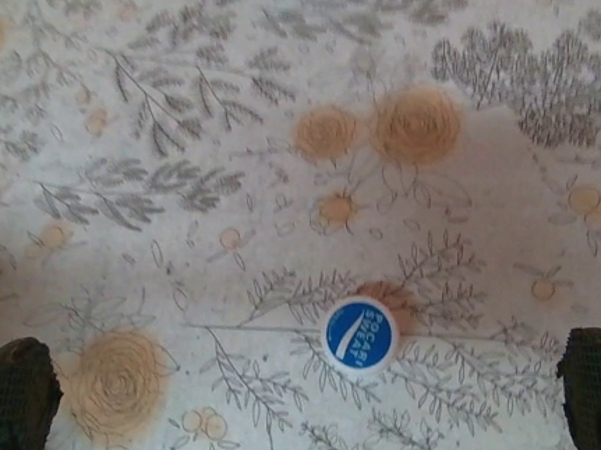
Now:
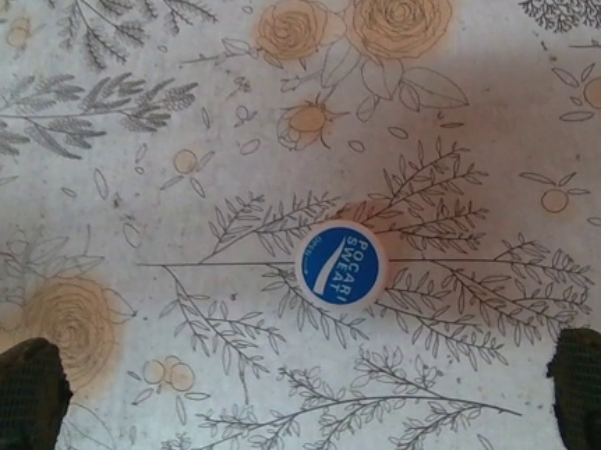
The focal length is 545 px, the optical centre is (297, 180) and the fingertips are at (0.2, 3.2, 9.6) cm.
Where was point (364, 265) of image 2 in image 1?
[379, 336]
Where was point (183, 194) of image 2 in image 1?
[226, 266]
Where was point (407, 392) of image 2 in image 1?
out of view
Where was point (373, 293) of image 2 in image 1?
[385, 360]
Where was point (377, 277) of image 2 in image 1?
[389, 347]
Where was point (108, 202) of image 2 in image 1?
[161, 269]
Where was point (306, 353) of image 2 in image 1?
[325, 411]
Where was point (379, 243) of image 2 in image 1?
[393, 317]
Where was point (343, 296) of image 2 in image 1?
[360, 361]
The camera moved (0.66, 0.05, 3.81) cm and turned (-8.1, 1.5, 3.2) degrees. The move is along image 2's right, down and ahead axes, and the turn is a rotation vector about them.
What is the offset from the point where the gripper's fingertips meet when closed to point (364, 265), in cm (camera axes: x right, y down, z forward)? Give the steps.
Same point in image 1: (379, 336)
Lens distortion: small
Corrected for the turn = (379, 336) rotated by (8.1, -1.5, -3.2) degrees = (368, 251)
Disparity in y = 251 - 265 = -14 px
Pixels from centre = 251 - 180 = 71 px
Depth = (focal length × move down - pixels from centre × move ahead) / disparity = (545 × 0.05 - 71 × 3.81) / (-14) = (27.25 - 270.51) / (-14) = -243.26 / (-14) = 17.4 cm
Right of the camera = (x - centre x) × depth / focal length = (364 - 297) × 17.4 / 545 = 2.1 cm
Down from the camera = (y - centre y) × depth / focal length = (265 - 180) × 17.4 / 545 = 2.7 cm
Offset = (right, down, depth) - fingertips = (2.1, 2.7, 17.4) - (0.2, 3.2, 9.6) = (1.9, -0.5, 7.8) cm
Between the fingers? no
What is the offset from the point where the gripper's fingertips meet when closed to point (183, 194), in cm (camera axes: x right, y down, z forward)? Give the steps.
Same point in image 1: (226, 266)
Lens distortion: small
Corrected for the turn = (226, 266) rotated by (8.1, -1.5, -3.2) degrees = (215, 193)
Disparity in x = 215 - 183 = 32 px
Pixels from centre = 215 - 297 = -82 px
Depth = (focal length × move right - pixels from centre × move ahead) / disparity = (545 × 0.66 - (-82) × 3.81) / 32 = (359.7 - (-312.42)) / 32 = 672.12 / 32 = 21.0 cm
Right of the camera = (x - centre x) × depth / focal length = (183 - 297) × 21.0 / 545 = -4.4 cm
Down from the camera = (y - centre y) × depth / focal length = (194 - 180) × 21.0 / 545 = 0.5 cm
Offset = (right, down, depth) - fingertips = (-4.4, 0.5, 21.0) - (0.2, 3.2, 9.6) = (-4.6, -2.7, 11.4) cm
Between the fingers? no
